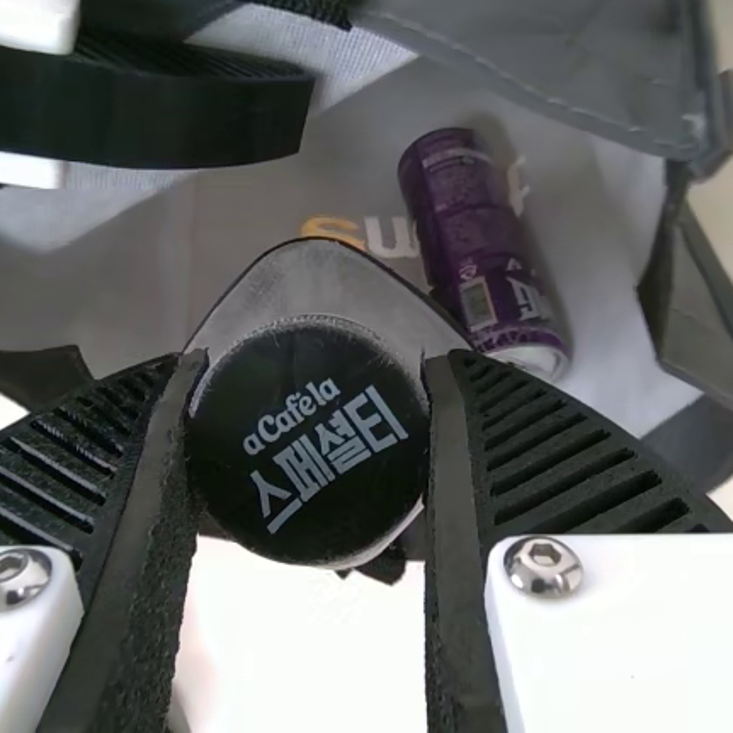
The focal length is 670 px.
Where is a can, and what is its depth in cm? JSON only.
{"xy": [473, 240], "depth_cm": 32.5}
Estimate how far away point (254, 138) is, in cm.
17.0
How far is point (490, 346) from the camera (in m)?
0.290
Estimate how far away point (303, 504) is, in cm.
10.1
